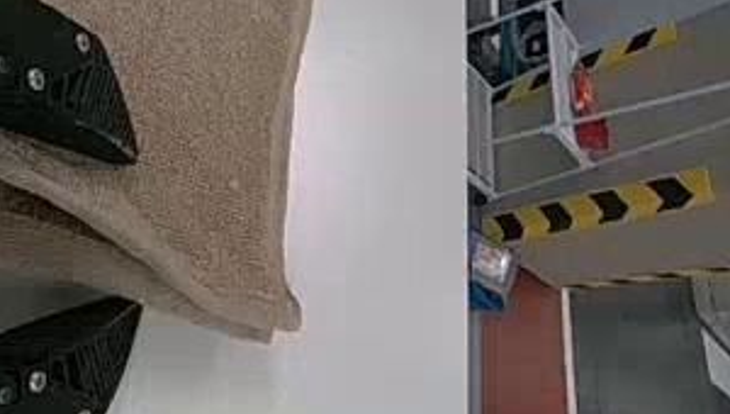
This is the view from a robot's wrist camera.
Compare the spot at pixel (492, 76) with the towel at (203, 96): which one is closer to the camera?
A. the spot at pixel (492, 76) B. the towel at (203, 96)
B

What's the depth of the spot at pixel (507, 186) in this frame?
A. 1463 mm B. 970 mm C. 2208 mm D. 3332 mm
C

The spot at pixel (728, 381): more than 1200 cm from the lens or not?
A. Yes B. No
B

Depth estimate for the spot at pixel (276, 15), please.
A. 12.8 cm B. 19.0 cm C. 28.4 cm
C

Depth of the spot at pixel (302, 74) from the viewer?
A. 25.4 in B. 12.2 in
B

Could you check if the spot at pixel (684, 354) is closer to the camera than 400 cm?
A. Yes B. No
B

